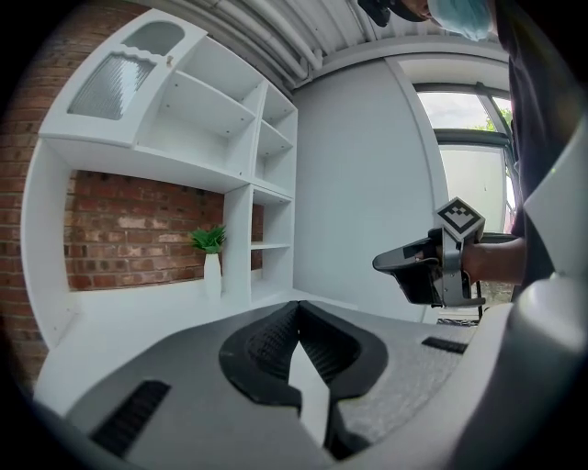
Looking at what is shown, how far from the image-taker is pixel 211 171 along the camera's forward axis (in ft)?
1.352

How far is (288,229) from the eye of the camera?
0.761 m

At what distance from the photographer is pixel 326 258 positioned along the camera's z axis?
981mm

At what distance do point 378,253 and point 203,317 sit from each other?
954 mm

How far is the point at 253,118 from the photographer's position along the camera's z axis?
0.528 meters

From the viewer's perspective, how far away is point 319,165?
1.038 meters

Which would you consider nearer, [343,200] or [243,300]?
[243,300]

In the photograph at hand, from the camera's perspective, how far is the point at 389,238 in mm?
758

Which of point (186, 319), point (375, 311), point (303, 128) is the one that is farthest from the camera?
point (303, 128)

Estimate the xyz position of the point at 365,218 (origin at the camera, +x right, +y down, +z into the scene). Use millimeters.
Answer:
(447, -107, 842)

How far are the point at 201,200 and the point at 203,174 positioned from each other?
0.864 ft

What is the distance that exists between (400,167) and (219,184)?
1.035 meters

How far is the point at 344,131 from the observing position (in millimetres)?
917

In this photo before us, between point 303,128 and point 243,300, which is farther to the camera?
point 303,128

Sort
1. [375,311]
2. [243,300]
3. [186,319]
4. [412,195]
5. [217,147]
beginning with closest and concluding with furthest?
[186,319] → [243,300] → [217,147] → [412,195] → [375,311]

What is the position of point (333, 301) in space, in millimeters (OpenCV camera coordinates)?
(182, 332, 634)

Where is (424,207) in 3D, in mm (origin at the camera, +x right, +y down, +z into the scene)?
(762, -158, 641)

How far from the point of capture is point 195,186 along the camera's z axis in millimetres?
545

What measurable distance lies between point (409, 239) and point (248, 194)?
90.0cm

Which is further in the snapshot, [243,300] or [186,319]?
[243,300]

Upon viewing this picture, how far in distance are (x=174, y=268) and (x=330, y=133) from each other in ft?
4.614

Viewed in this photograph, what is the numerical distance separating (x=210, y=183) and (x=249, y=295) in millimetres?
502

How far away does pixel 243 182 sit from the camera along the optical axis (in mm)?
526
